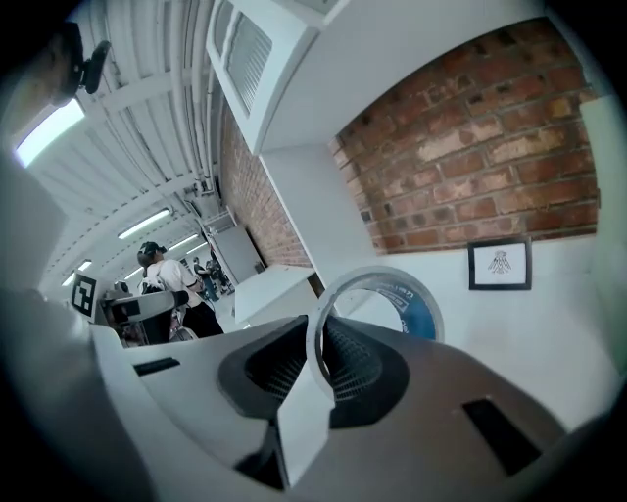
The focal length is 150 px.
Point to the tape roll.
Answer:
[418,310]

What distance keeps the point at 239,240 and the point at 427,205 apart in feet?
7.877

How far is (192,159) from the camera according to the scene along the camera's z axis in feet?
4.980

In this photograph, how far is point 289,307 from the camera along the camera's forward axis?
912mm

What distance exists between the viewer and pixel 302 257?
121.4cm

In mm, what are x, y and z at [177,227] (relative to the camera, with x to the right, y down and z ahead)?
(-4084, -483, 3478)

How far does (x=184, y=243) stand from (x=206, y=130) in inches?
173.72

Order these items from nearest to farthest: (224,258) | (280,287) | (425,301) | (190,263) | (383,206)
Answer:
(425,301)
(383,206)
(280,287)
(224,258)
(190,263)

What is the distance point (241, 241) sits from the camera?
2.232m

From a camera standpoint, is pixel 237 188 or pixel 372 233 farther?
pixel 237 188

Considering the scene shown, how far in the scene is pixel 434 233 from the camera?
0.390 meters

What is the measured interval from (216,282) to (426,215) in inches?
230.60

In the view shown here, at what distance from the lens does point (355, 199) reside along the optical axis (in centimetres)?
56.5

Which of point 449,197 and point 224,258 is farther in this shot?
point 224,258

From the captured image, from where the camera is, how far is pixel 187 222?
353.2 centimetres

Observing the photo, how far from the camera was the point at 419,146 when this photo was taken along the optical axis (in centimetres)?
30.8

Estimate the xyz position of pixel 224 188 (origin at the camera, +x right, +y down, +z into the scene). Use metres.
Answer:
(-1.759, -1.082, 2.541)

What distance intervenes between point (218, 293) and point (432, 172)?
5964 mm
